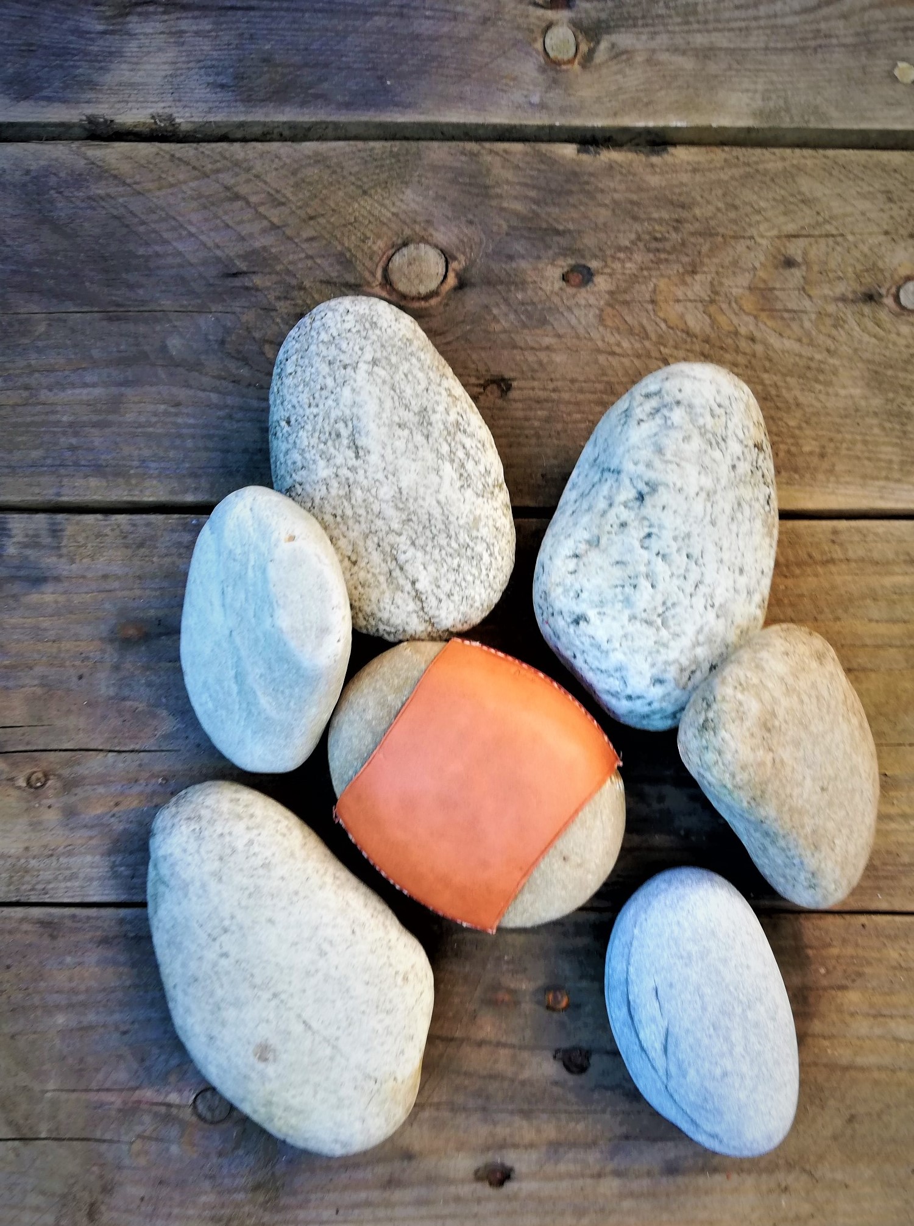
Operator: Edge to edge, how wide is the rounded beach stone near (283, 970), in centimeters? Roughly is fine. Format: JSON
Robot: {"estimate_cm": 9}
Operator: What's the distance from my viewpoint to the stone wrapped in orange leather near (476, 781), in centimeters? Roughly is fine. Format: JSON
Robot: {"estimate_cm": 36}
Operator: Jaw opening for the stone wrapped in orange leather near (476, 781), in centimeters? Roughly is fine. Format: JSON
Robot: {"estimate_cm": 9}
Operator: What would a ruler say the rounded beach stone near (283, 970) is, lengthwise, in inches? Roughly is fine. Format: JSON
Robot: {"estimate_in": 6}
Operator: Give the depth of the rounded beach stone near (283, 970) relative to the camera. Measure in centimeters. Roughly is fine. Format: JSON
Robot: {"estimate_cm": 38}
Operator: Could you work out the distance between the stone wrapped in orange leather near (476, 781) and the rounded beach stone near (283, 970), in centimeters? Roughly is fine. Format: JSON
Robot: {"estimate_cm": 10}
